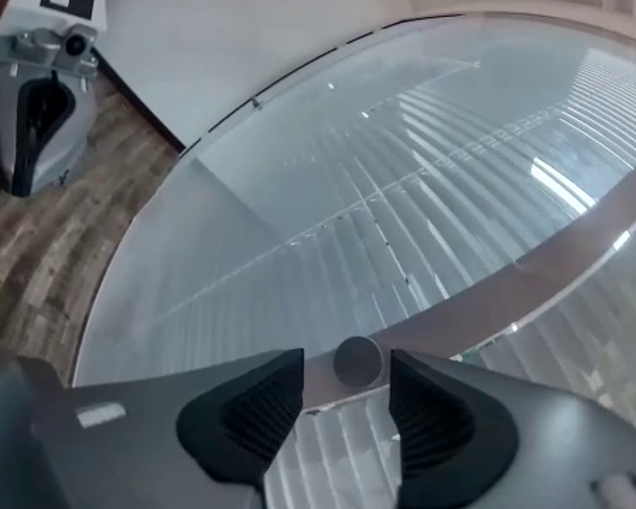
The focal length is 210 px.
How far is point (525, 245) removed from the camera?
114 mm

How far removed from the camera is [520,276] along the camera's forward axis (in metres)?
0.10

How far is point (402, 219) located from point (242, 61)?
1.84 meters

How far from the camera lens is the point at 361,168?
26.9 centimetres

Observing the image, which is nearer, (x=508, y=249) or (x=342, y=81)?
(x=508, y=249)

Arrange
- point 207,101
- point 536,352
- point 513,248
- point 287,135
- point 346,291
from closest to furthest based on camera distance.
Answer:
point 536,352, point 513,248, point 346,291, point 287,135, point 207,101

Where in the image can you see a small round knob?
(356,358)

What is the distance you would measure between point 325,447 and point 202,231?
16.80 inches

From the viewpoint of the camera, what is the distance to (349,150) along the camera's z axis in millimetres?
308

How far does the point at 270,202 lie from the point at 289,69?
161.3cm

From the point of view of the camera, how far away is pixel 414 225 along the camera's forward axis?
0.590ft

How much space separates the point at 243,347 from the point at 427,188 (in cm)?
25.1

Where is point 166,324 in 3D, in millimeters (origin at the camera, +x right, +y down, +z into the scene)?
(-263, 119, 328)

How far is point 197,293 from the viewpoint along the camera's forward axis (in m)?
0.32

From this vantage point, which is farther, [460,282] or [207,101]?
[207,101]

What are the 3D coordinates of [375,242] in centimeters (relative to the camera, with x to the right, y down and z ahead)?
(5.3, -1.1, 19.5)

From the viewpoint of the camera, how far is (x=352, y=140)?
1.042ft

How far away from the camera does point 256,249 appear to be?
0.29 metres
